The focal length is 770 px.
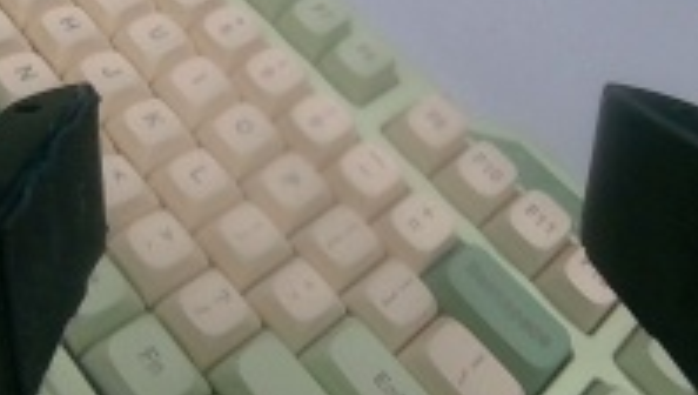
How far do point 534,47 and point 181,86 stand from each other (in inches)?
6.90

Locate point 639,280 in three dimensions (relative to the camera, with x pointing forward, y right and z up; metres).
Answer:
(0.095, 0.034, -0.009)

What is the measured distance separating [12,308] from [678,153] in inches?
2.78

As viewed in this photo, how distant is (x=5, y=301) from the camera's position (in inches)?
2.70

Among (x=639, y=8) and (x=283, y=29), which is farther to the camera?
(x=639, y=8)

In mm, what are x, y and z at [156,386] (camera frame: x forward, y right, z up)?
(155, -39, -37)

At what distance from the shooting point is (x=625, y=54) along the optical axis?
1.116ft

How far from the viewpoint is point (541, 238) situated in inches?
8.05

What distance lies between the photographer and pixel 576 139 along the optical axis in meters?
0.295

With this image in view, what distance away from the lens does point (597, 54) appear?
0.333 metres

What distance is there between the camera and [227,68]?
0.209 metres

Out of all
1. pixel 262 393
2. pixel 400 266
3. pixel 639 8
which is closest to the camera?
pixel 262 393

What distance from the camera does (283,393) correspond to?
16.3cm

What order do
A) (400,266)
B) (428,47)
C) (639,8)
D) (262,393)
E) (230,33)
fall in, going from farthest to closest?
(639,8) > (428,47) > (230,33) > (400,266) > (262,393)

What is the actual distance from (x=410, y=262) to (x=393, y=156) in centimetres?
3.2

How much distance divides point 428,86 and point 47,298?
0.169m

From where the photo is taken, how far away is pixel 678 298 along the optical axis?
8.9 cm

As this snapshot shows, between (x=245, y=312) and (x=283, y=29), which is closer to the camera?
(x=245, y=312)

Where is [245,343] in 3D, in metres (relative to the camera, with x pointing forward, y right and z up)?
(0.168, -0.023, -0.031)

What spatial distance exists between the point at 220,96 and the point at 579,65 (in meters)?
0.181

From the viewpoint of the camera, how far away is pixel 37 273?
75 mm

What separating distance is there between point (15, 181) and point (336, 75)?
15.3 cm
